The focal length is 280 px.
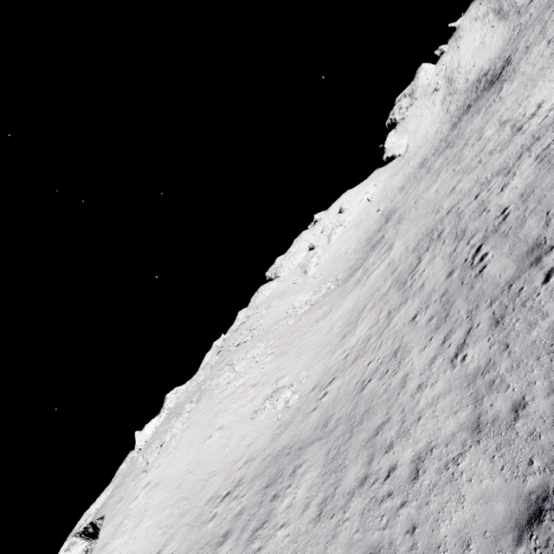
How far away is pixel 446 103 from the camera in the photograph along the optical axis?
74.6 meters

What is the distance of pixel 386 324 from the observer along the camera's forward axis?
17562 millimetres

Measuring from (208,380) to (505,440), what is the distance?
35.2 metres

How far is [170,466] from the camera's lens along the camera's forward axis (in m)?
25.0

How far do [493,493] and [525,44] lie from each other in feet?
217

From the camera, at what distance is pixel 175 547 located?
1548cm

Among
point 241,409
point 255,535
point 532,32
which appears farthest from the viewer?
point 532,32

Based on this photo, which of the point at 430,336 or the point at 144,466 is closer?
the point at 430,336

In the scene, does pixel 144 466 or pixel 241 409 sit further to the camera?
pixel 144 466

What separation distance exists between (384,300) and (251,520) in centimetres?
1548

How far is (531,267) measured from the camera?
10.1 metres

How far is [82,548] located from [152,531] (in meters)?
9.35

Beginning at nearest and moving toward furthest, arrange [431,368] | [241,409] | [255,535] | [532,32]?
[431,368]
[255,535]
[241,409]
[532,32]

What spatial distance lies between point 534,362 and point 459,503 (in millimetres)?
4141

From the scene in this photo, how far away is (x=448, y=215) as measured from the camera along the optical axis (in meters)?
22.8

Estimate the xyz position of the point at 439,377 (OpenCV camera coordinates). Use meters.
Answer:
(5.94, 3.69, 10.14)

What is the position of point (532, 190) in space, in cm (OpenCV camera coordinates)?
(1309, -441, 1418)

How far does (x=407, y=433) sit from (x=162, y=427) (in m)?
35.2

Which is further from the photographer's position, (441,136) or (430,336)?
(441,136)

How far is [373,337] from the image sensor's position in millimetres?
17734

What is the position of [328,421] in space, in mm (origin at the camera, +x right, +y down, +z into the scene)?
(2667, 7463, 14344)

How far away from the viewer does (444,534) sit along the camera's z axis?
6.09 m

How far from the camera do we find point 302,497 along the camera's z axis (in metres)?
11.3
